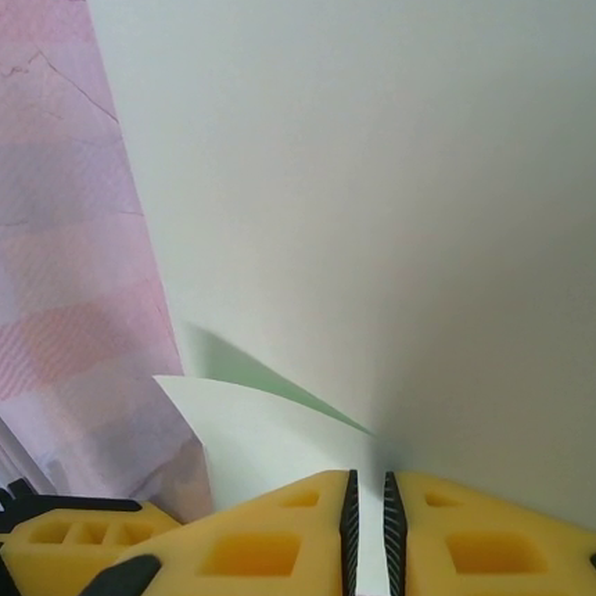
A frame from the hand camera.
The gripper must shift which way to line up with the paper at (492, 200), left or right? Should be right.
